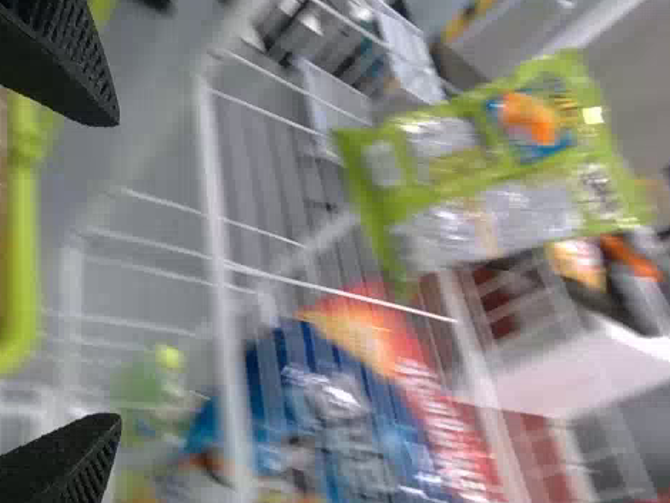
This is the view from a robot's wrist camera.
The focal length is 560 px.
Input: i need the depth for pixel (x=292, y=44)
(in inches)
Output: 101.6
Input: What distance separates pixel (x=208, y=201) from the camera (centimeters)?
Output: 37.6
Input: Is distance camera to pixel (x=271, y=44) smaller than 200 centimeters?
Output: No.
